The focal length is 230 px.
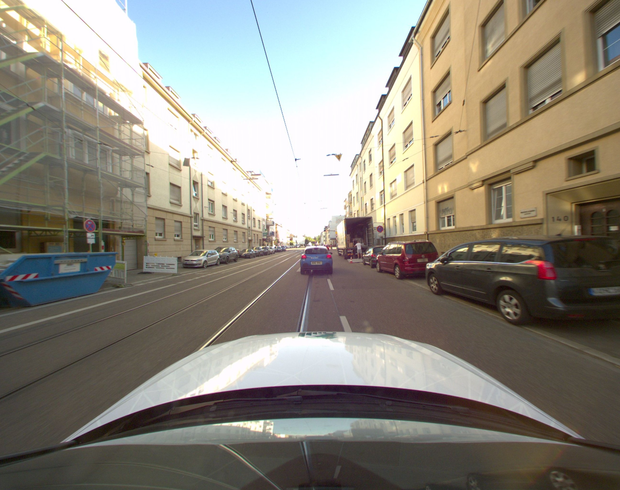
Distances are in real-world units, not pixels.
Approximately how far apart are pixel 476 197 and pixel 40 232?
65.6 ft

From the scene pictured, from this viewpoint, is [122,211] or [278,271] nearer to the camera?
[278,271]

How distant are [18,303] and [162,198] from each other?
1389 centimetres

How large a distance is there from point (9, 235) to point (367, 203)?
3106 centimetres

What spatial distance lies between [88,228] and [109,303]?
6585 millimetres

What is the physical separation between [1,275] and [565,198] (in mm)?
16200

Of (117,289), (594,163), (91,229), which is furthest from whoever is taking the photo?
(91,229)

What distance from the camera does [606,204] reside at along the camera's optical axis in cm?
636

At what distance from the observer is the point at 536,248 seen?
4.00 m

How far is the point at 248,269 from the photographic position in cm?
1567

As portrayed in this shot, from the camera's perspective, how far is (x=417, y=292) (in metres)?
7.18

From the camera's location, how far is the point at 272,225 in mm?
62398

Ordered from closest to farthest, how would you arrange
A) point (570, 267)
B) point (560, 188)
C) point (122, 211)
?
1. point (570, 267)
2. point (560, 188)
3. point (122, 211)

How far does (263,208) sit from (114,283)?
46.1 meters

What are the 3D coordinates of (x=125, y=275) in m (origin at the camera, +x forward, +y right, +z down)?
(10.54, -8.58, 1.42)

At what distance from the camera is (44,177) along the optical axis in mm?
10818

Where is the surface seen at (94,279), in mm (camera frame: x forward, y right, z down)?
(8838, -8369, 1331)

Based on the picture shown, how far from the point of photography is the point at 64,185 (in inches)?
439

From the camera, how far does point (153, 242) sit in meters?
17.9

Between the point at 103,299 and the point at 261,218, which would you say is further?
the point at 261,218

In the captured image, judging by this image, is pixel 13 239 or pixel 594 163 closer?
pixel 594 163

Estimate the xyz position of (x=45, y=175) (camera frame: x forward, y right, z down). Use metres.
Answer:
(9.50, -11.01, -2.74)

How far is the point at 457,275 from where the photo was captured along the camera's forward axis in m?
5.78
